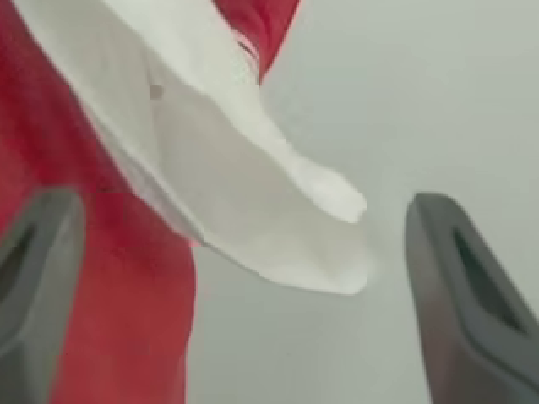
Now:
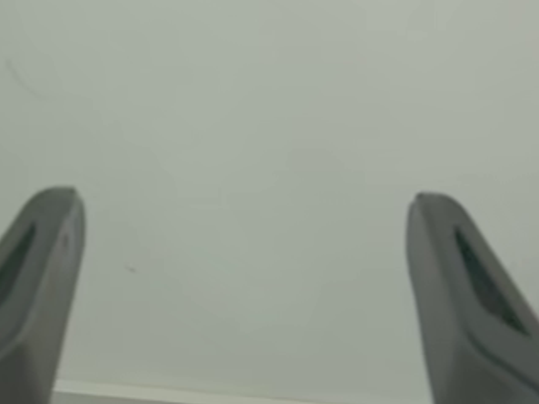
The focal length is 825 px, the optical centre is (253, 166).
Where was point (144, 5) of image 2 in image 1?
[320, 100]
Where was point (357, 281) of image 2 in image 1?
out of view
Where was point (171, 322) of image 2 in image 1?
out of view
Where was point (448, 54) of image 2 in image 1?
out of view
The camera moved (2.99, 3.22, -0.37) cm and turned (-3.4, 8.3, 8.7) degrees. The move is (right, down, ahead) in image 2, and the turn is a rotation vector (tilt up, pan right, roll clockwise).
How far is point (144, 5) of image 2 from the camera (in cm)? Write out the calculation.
In image 1: (320, 100)
Lens distortion: small
Corrected for the turn = (320, 100) rotated by (3.4, -8.3, -8.7) degrees = (186, 50)
Shift in y = 50 - 5 = 45 px
Pixels from centre = 50 - 166 = -116 px
Depth = (focal length · move down - pixels from centre · move ahead) / shift = (825 · 3.22 - (-116) · (-0.37)) / 45 = (2656.5 - 42.92) / 45 = 2613.58 / 45 = 58.1 cm
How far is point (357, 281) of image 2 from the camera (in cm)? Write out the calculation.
In image 1: out of view, so can't triangulate
Estimated depth ≈ 65.5 cm
